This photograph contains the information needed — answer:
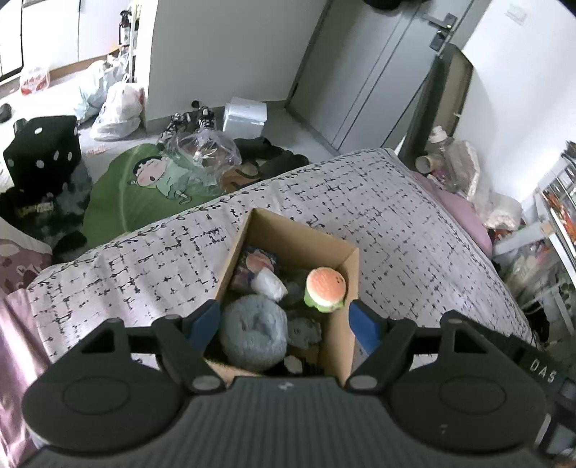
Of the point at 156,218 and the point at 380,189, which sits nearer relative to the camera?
the point at 380,189

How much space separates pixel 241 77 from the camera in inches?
47.92

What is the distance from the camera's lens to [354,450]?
0.125 feet

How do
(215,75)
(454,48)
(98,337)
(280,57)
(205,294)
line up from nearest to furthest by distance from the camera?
1. (98,337)
2. (205,294)
3. (454,48)
4. (215,75)
5. (280,57)

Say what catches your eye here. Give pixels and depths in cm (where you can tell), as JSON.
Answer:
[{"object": "green cartoon cushion", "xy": [144, 187], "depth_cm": 93.3}, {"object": "hamburger plush", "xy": [325, 289], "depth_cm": 31.8}, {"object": "white plush", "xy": [269, 284], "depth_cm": 30.1}, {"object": "open cardboard box", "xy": [338, 335], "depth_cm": 29.9}, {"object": "black dice cushion", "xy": [43, 155]}, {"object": "white box", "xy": [245, 117], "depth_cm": 117.9}]

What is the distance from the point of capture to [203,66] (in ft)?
3.345

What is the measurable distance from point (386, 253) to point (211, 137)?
0.872 m

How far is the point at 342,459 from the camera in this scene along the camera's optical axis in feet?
0.119

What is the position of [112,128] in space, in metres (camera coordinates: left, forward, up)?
(0.798, 0.971, 0.516)

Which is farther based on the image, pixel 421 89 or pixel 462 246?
pixel 421 89

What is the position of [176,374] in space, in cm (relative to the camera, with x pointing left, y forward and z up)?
(3.0, 6.3, -3.7)

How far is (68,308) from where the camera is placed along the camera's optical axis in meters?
0.255

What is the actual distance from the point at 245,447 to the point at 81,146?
1.387m

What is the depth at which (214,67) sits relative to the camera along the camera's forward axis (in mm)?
1065

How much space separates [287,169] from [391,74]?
2.294 ft

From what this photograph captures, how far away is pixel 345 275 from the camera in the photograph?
0.349 metres

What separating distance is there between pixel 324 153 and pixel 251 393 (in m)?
1.495

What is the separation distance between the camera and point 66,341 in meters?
0.233
